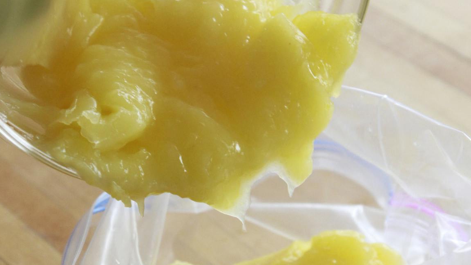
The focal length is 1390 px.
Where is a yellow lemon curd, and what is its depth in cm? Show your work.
Pixel: (187, 83)
Opposite edges: (21, 111), (351, 61)
Span in pixels = √((351 - 21)² + (111 - 61)²) = 334 px
Actual span ≈ 13.3 cm
Distance from the camera = focal length · actual span / span in pixels = 1390 · 13.3 / 334 = 55.4 cm
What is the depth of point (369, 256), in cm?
63.3
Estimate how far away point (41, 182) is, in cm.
73.7
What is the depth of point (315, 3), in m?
0.581
